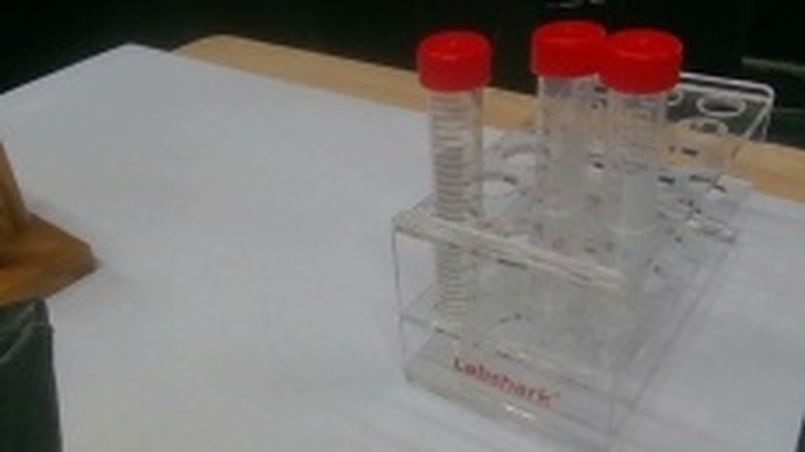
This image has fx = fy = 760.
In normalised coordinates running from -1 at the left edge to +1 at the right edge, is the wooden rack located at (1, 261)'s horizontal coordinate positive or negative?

Negative.

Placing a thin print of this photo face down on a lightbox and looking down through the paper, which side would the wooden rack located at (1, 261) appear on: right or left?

Right.

